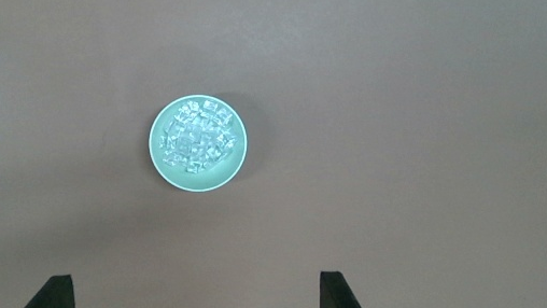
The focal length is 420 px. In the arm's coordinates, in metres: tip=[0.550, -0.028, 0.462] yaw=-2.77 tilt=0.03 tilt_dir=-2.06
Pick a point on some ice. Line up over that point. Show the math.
Ice: at (198, 141)
Where the gripper would land: (207, 141)
Error right in the picture ~ -0.012 m
Error up in the picture ~ 0.000 m
Picture right, in the arm's axes = (cos(yaw), sin(yaw)) = (cos(-2.77), sin(-2.77)) = (-0.932, -0.363)
Picture up, in the arm's axes = (-sin(yaw), cos(yaw)) = (0.363, -0.932)
Move = error right * picture right + error up * picture up = -0.012 * (-0.932, -0.363) + 0.000 * (0.363, -0.932) = (0.011, 0.004) m
New position = tip + move = (0.550, -0.028) + (0.011, 0.004) = (0.561, -0.024) m
Length of the move = sqrt(0.011**2 + 0.004**2) = 0.012 m
Lined up to begin with (within 0.02 m)? 0.012 < 0.02, so yes
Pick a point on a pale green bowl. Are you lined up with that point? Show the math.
Pale green bowl: at (160, 169)
Where the gripper would land: (207, 141)
Error right in the picture ~ -0.065 m
Error up in the picture ~ -0.037 m
Picture right, in the arm's axes = (cos(yaw), sin(yaw)) = (cos(-2.77), sin(-2.77)) = (-0.932, -0.363)
Picture up, in the arm's axes = (-sin(yaw), cos(yaw)) = (0.363, -0.932)
Move = error right * picture right + error up * picture up = -0.065 * (-0.932, -0.363) + (-0.037) * (0.363, -0.932) = (0.047, 0.058) m
New position = tip + move = (0.550, -0.028) + (0.047, 0.058) = (0.597, 0.030) m
Length of the move = sqrt(0.047**2 + 0.058**2) = 0.075 m
Lined up (within 0.02 m)? 0.075 >= 0.02, so no
